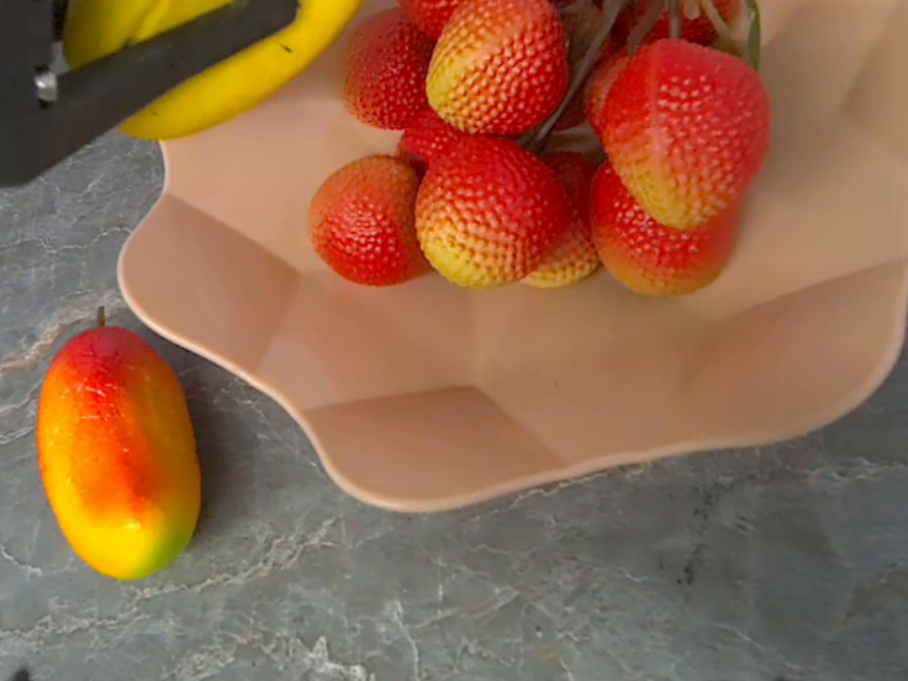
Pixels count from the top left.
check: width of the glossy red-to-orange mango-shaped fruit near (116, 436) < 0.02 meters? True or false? False
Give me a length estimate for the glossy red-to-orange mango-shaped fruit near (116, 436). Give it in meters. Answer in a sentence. From one end to the other, the glossy red-to-orange mango-shaped fruit near (116, 436) is roughly 0.074 meters.
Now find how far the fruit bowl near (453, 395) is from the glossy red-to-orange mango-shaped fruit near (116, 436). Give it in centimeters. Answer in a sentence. The straight-line distance between the glossy red-to-orange mango-shaped fruit near (116, 436) and the fruit bowl near (453, 395) is 10.4 centimeters.
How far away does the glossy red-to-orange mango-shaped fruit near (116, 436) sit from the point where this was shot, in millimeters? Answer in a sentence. The depth of the glossy red-to-orange mango-shaped fruit near (116, 436) is 250 millimeters.
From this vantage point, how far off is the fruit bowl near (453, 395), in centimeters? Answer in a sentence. The fruit bowl near (453, 395) has a depth from the camera of 22.9 centimeters.
